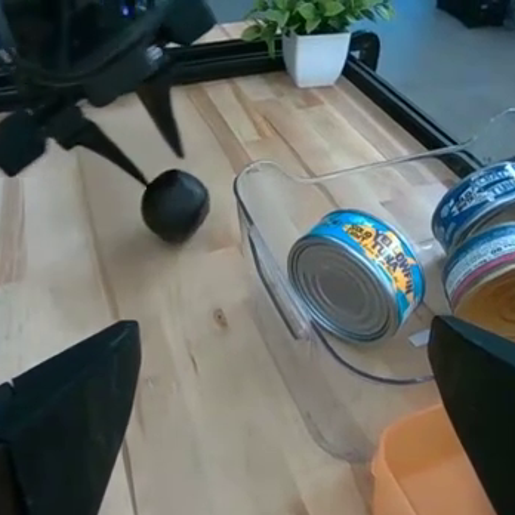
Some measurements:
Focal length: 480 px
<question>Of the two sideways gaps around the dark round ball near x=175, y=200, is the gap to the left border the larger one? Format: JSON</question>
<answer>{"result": "no"}</answer>
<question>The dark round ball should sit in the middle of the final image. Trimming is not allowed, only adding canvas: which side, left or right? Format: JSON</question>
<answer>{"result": "left"}</answer>
